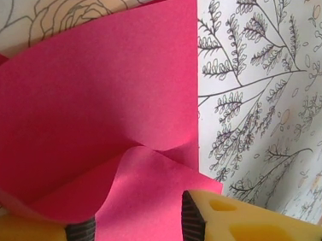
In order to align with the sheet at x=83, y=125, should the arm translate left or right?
Left
